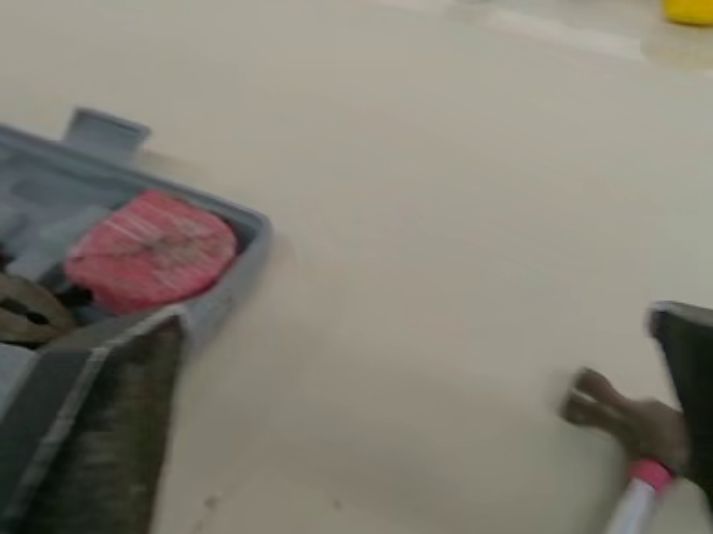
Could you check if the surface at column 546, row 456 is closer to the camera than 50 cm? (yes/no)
yes
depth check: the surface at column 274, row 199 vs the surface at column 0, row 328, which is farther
the surface at column 274, row 199
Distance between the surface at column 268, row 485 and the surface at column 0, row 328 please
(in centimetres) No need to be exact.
~11 cm
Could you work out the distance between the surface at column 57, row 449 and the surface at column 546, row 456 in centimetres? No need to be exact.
~19 cm
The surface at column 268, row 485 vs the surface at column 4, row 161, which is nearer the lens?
the surface at column 268, row 485
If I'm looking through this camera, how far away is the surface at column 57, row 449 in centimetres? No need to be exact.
~6 cm
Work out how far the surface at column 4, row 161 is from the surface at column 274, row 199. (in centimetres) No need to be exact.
~12 cm
